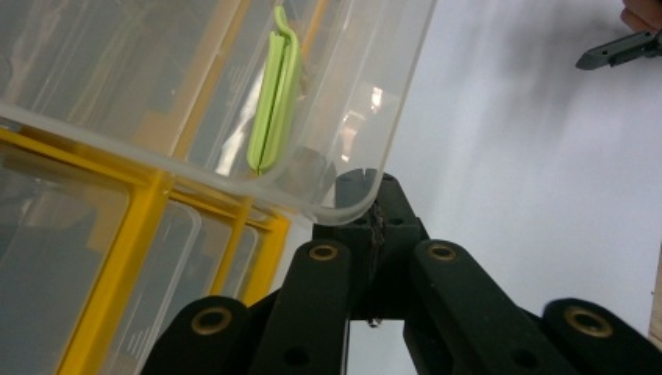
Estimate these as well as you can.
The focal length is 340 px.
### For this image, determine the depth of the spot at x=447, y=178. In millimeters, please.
It's 339 millimeters away.

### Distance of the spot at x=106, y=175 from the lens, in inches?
It's about 4.4 inches away.

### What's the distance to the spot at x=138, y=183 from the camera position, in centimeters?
Roughly 12.7 centimeters from the viewpoint.

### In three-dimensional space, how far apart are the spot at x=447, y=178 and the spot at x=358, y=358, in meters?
roughly 0.191 meters

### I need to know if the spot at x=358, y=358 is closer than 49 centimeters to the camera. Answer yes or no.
yes

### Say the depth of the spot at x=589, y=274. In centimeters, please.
Maybe 31.0 centimeters.

